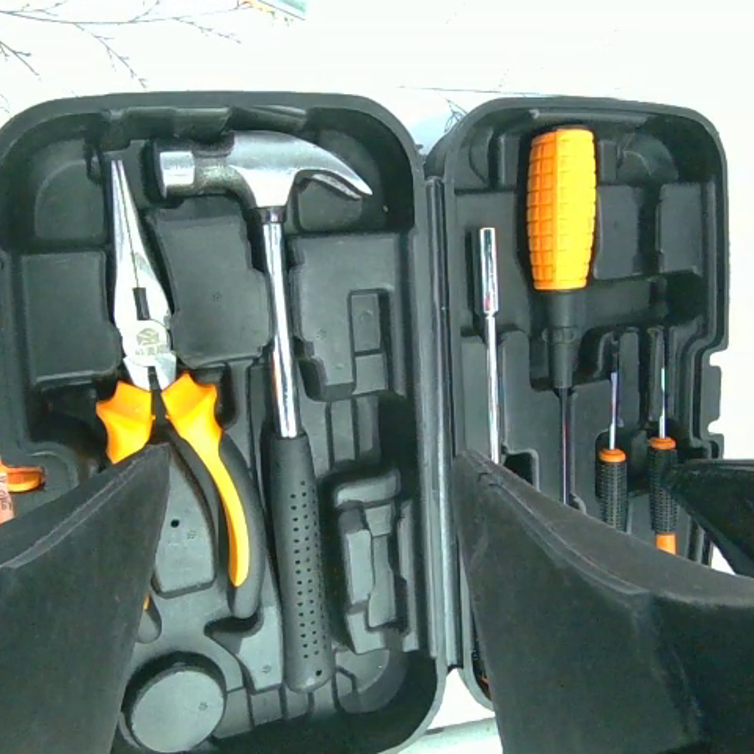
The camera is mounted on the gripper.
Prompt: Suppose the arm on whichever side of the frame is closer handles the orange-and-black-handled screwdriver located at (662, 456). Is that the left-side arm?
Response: no

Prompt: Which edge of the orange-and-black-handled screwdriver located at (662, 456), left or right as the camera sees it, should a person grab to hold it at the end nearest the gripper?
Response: left

